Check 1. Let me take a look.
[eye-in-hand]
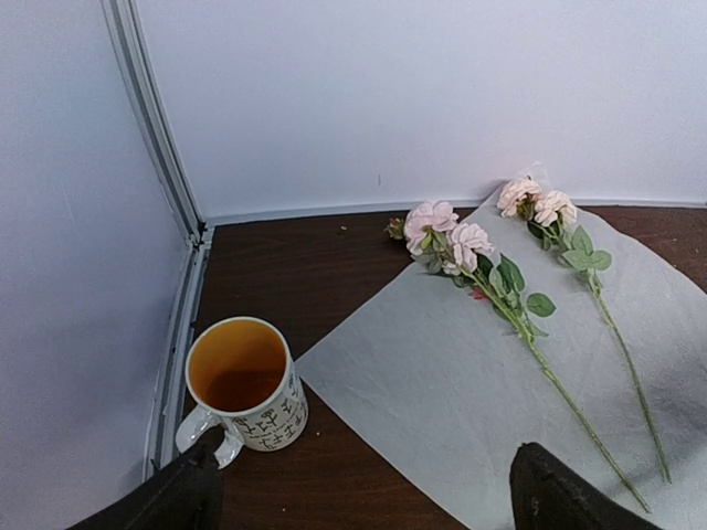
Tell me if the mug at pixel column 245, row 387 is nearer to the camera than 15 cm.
no
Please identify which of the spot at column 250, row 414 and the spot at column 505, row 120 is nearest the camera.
the spot at column 250, row 414
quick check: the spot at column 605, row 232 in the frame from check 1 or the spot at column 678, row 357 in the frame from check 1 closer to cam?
the spot at column 678, row 357 in the frame from check 1
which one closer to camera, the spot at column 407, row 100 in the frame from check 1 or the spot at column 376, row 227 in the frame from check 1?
the spot at column 407, row 100 in the frame from check 1
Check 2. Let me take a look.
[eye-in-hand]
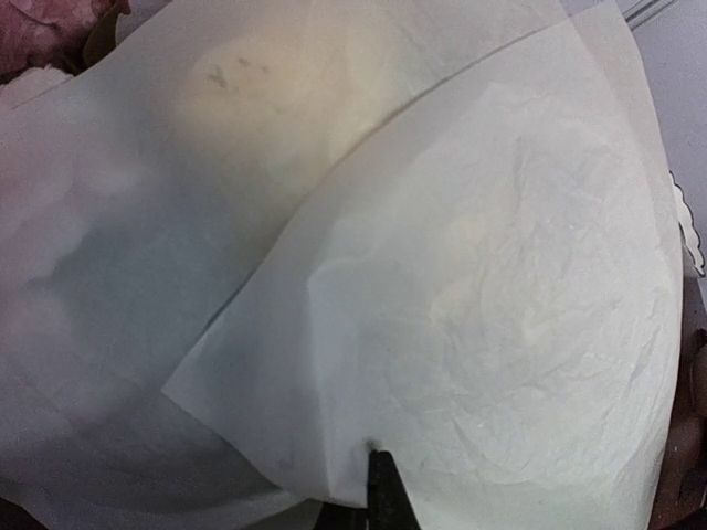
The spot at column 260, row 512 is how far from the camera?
8.1 cm
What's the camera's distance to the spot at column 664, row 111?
47.7 cm
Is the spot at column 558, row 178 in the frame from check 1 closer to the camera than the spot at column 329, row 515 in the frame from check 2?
no
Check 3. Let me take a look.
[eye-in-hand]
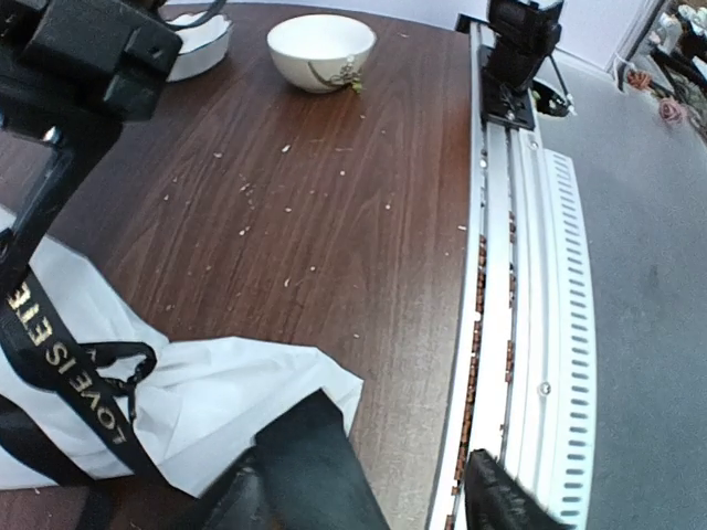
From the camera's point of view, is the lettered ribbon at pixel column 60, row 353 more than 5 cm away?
yes
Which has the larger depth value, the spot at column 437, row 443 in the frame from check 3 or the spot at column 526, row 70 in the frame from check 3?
the spot at column 526, row 70 in the frame from check 3
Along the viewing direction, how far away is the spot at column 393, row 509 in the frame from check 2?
6.4 cm
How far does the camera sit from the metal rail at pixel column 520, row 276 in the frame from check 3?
30.1 cm
